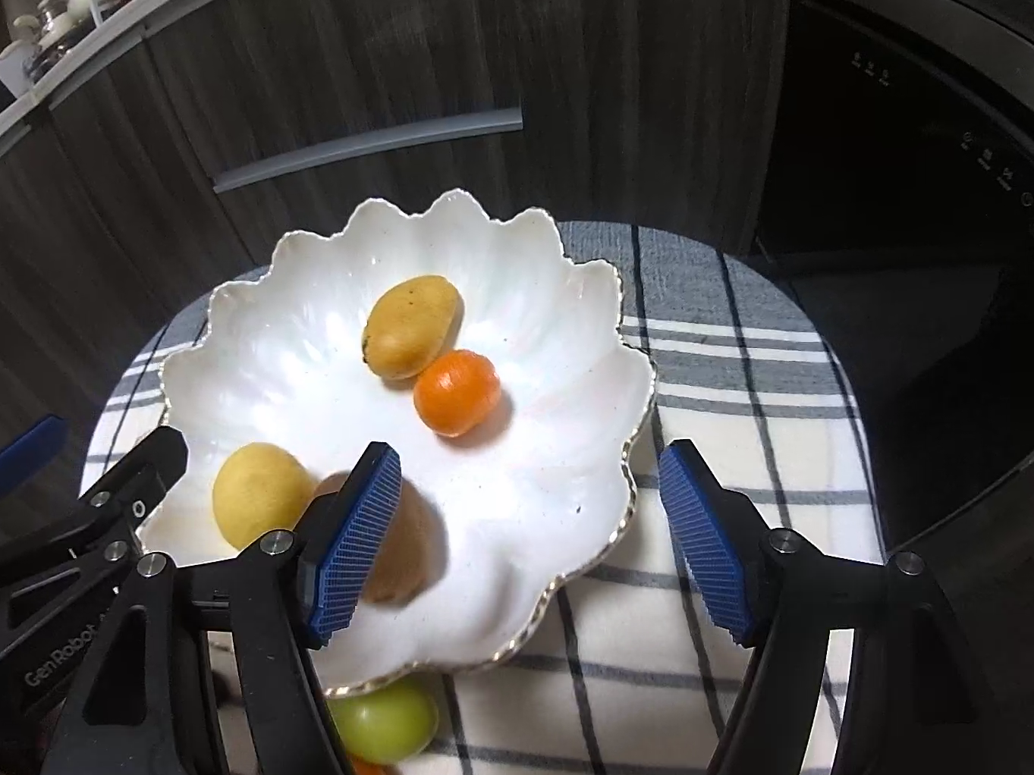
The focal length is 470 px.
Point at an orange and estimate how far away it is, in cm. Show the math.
Pixel: (456, 392)
Edges: (421, 420), (491, 364)
Apparent size = √((491 - 421)² + (420 - 364)²) = 90 px
True size ≈ 4.4 cm
Depth = focal length × true size / apparent size = 470 × 4.4 / 90 = 23.0 cm
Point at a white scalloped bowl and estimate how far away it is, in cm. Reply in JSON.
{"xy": [532, 495], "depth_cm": 21.9}
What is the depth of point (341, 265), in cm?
30.3
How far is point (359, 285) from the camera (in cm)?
30.6
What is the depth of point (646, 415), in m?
0.180
